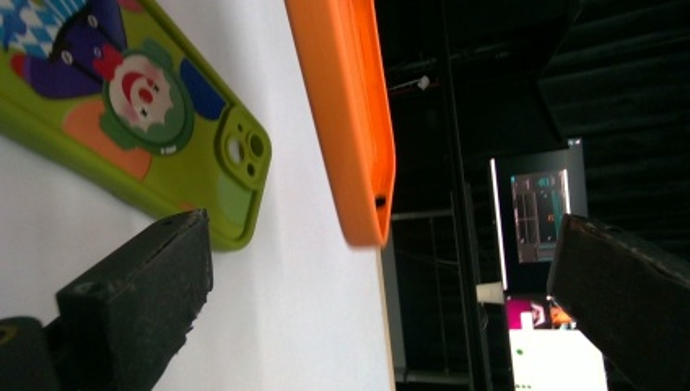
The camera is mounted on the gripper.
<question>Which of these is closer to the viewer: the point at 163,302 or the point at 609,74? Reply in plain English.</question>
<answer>the point at 163,302</answer>
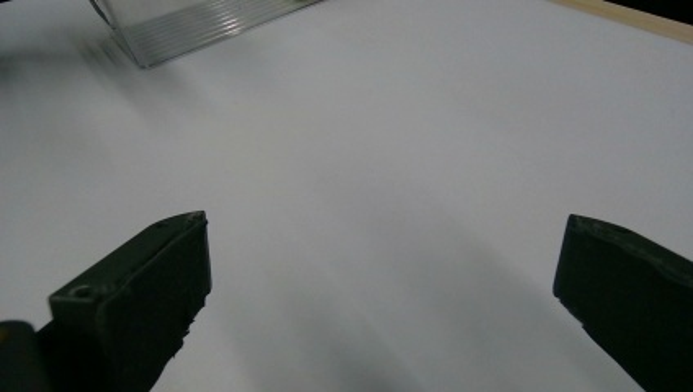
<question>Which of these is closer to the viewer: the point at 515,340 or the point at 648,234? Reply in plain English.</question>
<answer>the point at 515,340</answer>
